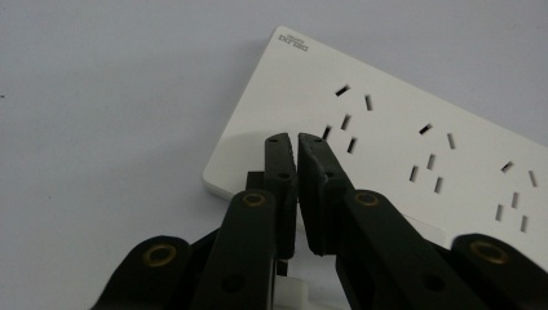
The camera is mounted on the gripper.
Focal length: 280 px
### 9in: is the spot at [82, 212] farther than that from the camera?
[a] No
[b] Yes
a

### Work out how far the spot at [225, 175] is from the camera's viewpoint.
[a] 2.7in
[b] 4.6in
b

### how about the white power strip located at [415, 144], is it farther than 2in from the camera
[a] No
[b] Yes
b

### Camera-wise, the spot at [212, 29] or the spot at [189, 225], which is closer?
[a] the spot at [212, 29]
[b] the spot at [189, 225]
b

